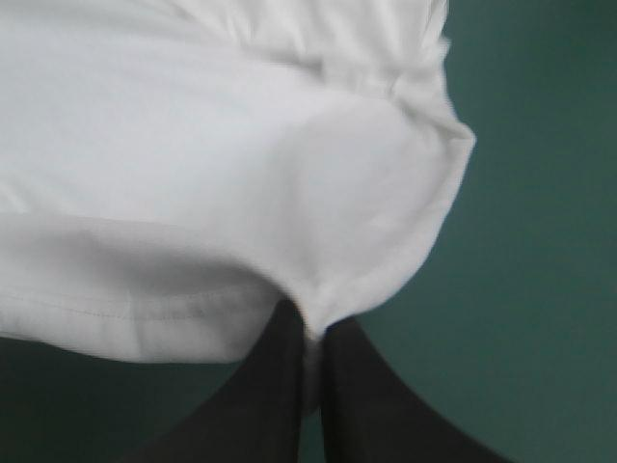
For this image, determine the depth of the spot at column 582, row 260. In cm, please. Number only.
41.5
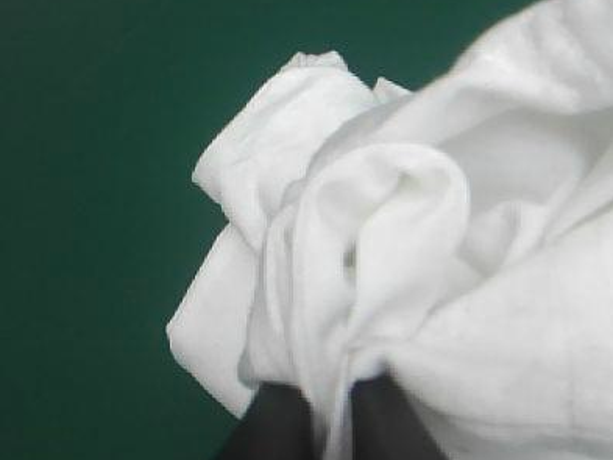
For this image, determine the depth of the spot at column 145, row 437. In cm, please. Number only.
35.4
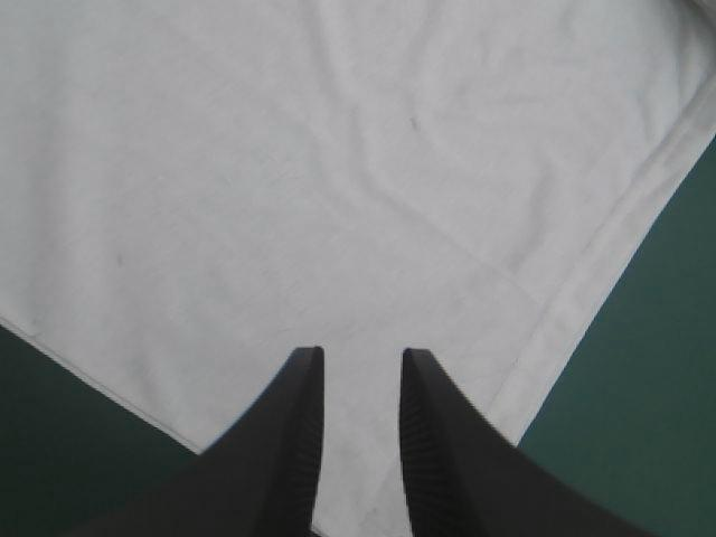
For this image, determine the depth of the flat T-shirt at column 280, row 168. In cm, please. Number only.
28.2
